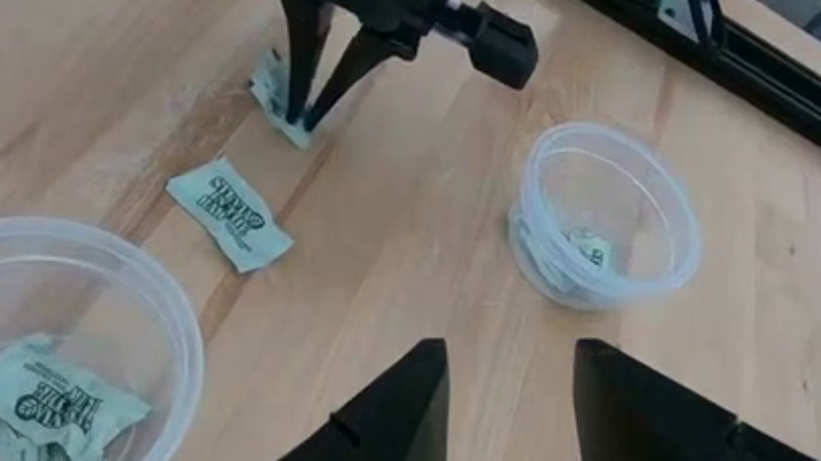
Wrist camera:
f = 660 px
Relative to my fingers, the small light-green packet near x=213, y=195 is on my left.
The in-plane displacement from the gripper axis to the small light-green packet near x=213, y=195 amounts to 12.1 cm left and 2.7 cm down.
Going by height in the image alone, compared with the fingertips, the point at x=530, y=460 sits lower.
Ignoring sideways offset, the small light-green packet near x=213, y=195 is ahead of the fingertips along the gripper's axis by 20.3 cm.
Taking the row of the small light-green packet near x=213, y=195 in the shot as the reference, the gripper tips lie below it.
